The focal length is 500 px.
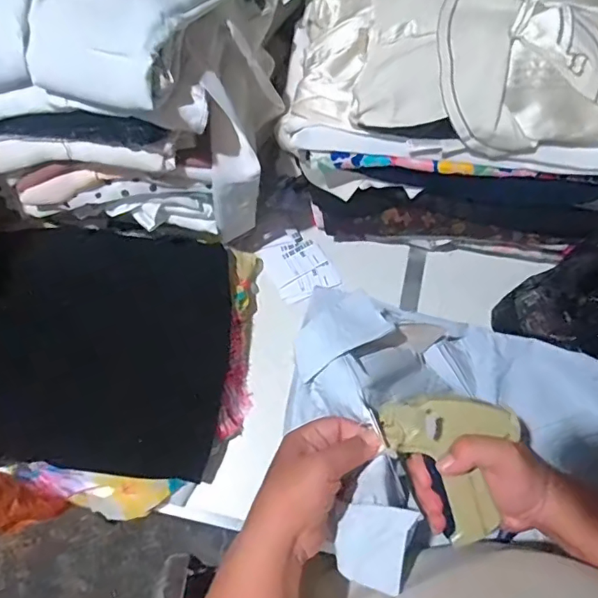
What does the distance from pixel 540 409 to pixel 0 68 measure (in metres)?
0.603

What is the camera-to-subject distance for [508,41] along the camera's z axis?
1.489 feet

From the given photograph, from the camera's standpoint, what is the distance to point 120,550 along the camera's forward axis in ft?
3.861

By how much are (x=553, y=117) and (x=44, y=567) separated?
1323 mm

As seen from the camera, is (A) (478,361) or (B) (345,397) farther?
(A) (478,361)

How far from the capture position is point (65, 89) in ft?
1.228

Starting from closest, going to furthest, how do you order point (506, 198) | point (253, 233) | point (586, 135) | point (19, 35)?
1. point (19, 35)
2. point (586, 135)
3. point (506, 198)
4. point (253, 233)

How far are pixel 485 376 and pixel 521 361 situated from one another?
45mm

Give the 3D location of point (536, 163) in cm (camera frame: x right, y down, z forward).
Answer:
(22.4, -12.8, 47.6)

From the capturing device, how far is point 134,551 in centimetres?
117.8

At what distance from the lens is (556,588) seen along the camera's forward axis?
1.056 feet

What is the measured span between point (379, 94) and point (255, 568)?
416 millimetres

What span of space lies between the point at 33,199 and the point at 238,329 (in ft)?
0.777

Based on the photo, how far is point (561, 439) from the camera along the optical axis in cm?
52.0

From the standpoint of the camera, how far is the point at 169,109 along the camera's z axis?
0.390 m

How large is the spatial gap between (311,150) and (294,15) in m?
0.223

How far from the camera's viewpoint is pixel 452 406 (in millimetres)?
394

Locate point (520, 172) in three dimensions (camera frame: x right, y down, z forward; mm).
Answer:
(216, -124, 491)

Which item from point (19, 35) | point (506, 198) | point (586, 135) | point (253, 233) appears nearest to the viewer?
point (19, 35)

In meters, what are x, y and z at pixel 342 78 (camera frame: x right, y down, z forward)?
(0.044, -0.223, 0.510)

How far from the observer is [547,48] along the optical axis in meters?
0.451

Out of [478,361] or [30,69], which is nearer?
[30,69]
